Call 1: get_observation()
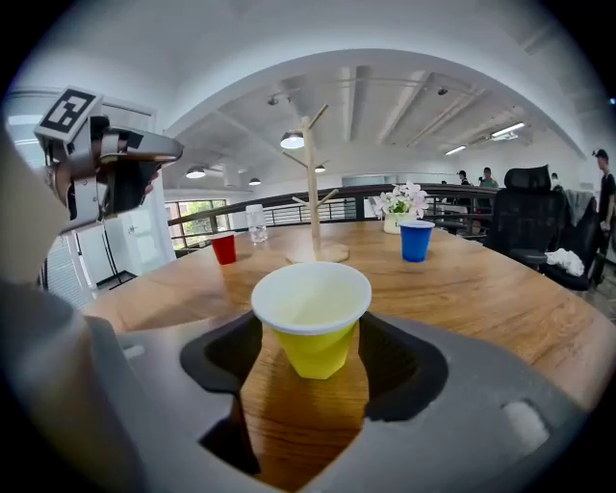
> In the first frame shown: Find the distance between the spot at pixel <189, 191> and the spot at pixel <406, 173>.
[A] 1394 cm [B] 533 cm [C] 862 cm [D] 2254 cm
[C]
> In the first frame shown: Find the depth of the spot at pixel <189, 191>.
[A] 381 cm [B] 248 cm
[A]
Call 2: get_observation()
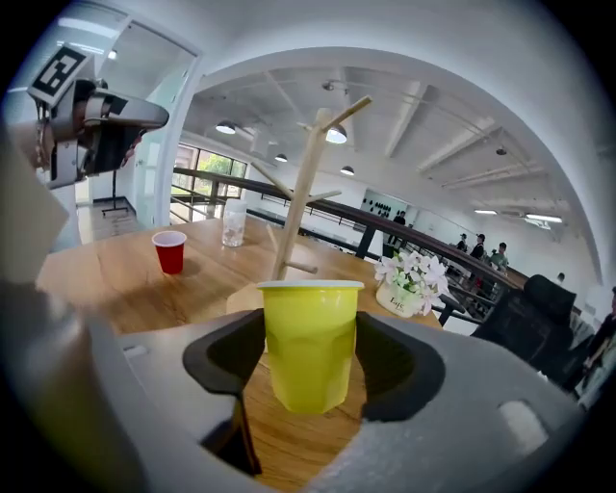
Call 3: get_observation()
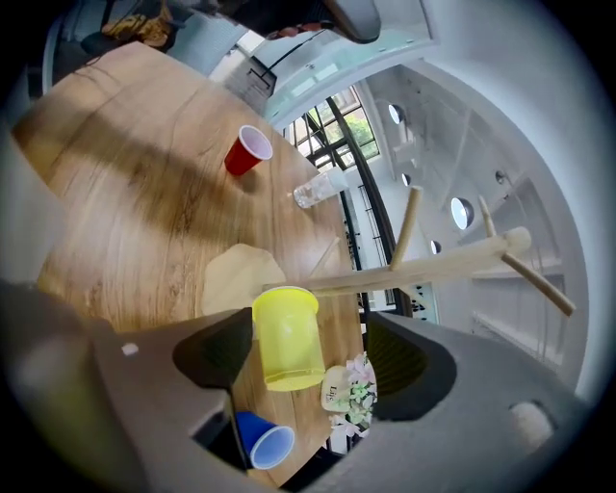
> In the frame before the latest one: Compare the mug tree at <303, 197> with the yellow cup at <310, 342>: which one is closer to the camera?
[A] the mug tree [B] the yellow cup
[B]
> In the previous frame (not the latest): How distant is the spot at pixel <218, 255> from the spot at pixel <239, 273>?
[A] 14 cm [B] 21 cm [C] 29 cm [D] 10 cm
[D]
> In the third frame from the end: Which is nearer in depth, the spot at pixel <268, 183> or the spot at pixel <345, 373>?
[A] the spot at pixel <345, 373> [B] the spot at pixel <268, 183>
[A]
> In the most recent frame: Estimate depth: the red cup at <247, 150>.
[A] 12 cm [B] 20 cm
[B]
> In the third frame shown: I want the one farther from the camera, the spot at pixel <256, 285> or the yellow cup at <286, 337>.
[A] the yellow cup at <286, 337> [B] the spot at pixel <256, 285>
[B]
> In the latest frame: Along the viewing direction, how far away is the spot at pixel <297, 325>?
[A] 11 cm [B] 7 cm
[A]
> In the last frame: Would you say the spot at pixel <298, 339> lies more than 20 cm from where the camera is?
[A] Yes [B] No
[B]
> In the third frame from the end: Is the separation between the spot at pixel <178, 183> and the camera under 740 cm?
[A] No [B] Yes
[B]
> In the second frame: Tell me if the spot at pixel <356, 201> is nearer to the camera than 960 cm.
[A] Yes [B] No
[A]
